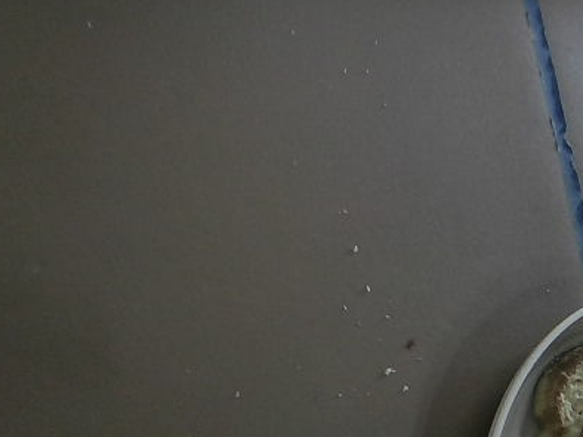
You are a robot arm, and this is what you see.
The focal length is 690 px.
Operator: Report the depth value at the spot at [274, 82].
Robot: I'd say 32 centimeters.
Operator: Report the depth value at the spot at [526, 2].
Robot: I'd say 37 centimeters.
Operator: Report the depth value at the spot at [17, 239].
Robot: I'd say 28 centimeters.
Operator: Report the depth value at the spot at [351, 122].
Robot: I'd say 33 centimeters.
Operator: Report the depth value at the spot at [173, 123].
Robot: I'd say 30 centimeters.
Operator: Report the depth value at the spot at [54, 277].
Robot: I'd say 28 centimeters.
